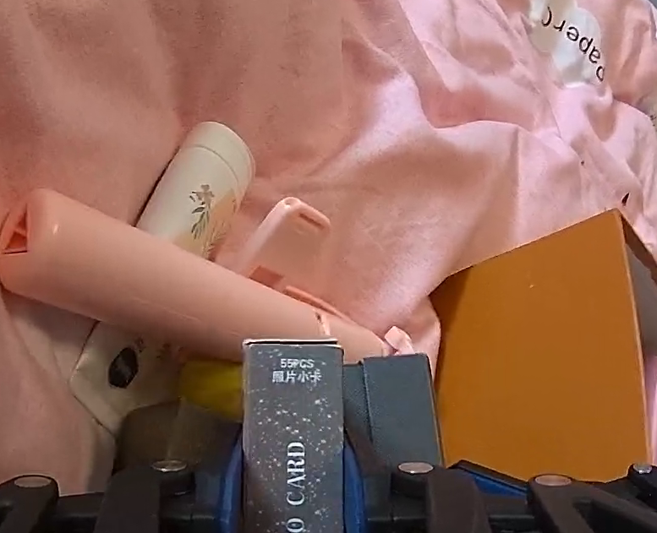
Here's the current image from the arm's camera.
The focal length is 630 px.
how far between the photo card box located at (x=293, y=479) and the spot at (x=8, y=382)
approximately 6.5 centimeters
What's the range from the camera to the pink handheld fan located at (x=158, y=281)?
approximately 16.4 centimeters
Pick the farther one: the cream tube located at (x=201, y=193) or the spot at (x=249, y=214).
the spot at (x=249, y=214)
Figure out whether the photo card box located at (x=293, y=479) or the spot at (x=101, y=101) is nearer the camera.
the photo card box located at (x=293, y=479)
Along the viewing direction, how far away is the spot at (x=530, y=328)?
approximately 28.3 centimeters
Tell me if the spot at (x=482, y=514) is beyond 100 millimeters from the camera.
nope
